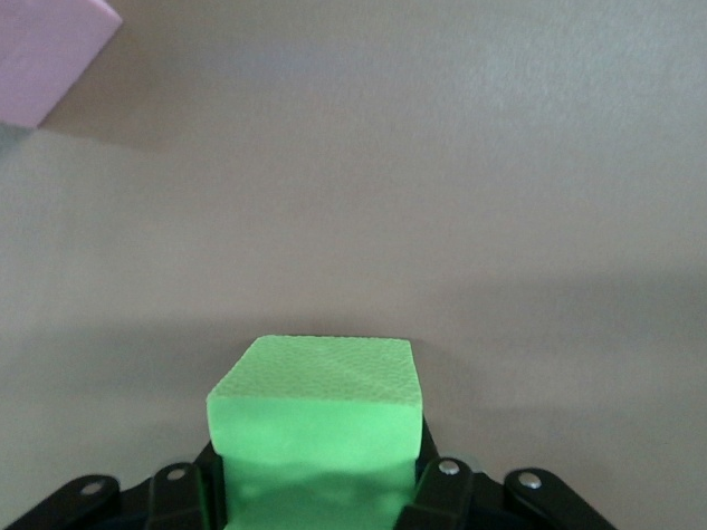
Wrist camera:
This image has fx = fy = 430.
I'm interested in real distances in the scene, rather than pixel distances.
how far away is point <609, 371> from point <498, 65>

Approximately 13.2 centimetres.

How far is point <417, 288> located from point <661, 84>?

Best guess: 12.1 centimetres.

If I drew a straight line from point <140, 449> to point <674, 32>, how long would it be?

I get 28.1 centimetres.

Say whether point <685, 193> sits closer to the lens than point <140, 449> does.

Yes.

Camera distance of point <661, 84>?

Estimated at 16.3 centimetres.

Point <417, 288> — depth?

I'd estimate 18.0 centimetres.

